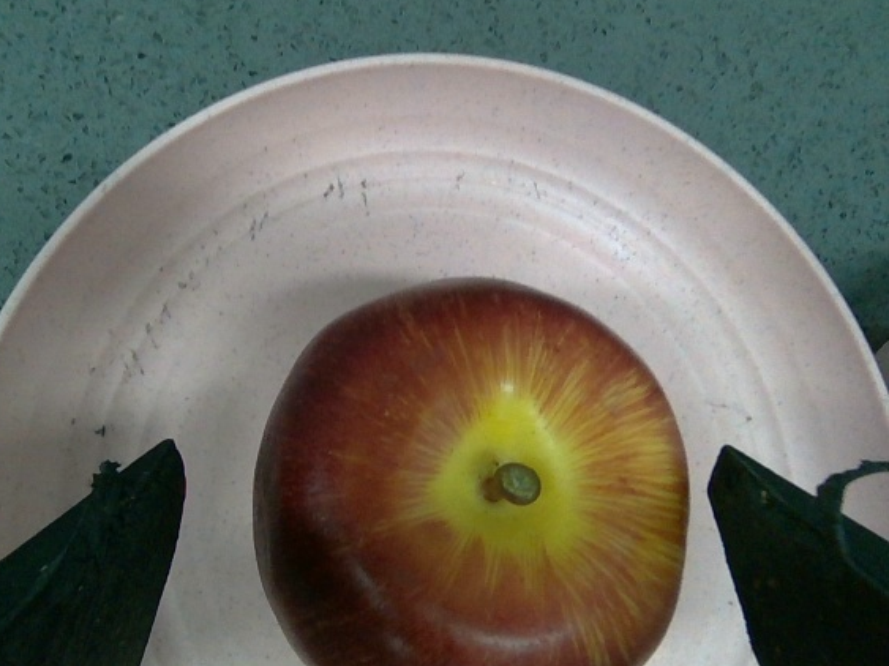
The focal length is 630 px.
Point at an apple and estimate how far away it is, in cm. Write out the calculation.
Position in the image: (472, 480)
Opposite edges: (255, 499), (687, 499)
Apparent size = 687 - 255 = 432 px
True size ~ 6.6 cm
Depth = focal length * true size / apparent size = 630 * 6.6 / 432 = 9.6 cm
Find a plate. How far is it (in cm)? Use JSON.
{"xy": [346, 183], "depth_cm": 16.6}
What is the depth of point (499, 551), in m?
0.09
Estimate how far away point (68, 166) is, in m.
0.17
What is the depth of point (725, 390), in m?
0.18
